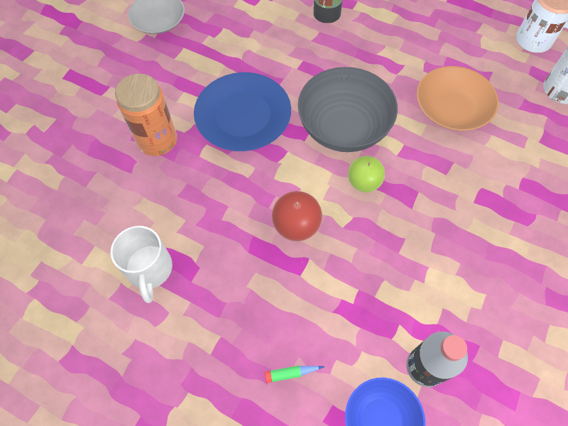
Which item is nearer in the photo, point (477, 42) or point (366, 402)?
point (366, 402)

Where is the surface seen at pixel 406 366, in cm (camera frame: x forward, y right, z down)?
(76.7, 18.7, 23.3)

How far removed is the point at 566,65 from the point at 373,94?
349mm

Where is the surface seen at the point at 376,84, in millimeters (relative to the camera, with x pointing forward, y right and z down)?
(938, 173, -240)

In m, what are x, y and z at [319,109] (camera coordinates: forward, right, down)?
(0.964, 0.069, -0.198)

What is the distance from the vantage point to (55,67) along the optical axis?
40.73 inches

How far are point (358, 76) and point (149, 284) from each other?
0.53 m

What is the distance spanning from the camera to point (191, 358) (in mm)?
776

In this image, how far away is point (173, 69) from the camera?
1.03 m

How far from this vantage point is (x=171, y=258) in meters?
0.85

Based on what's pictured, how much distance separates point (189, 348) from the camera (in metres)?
0.78

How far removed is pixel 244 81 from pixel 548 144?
23.23 inches

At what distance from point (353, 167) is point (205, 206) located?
0.881 ft

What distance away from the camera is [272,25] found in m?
1.08

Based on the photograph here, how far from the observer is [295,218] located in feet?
2.62

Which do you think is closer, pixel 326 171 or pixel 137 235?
pixel 137 235

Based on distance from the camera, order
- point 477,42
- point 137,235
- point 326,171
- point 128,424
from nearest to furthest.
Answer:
point 128,424
point 137,235
point 326,171
point 477,42

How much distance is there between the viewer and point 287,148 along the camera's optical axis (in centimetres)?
94.2

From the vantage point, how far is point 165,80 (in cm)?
101.6

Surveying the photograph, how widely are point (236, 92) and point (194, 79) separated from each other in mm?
94

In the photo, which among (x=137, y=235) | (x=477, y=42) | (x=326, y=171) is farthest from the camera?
(x=477, y=42)

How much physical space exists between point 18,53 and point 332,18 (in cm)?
66.4
